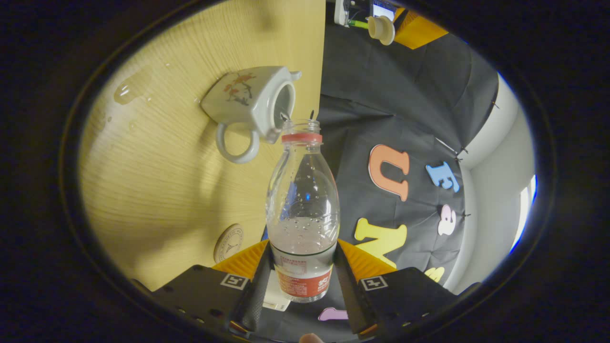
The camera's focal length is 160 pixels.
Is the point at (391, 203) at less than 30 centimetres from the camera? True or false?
false
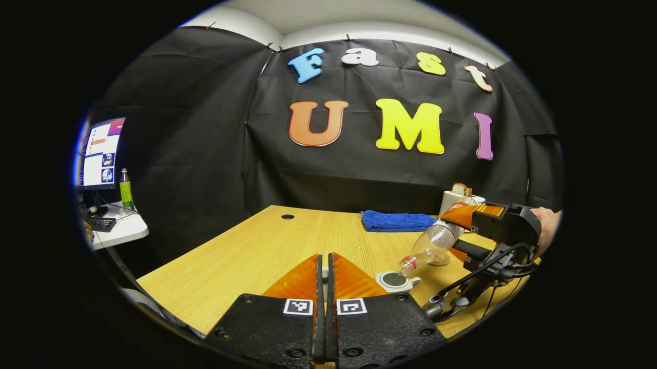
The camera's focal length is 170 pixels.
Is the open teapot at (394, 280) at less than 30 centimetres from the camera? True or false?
true
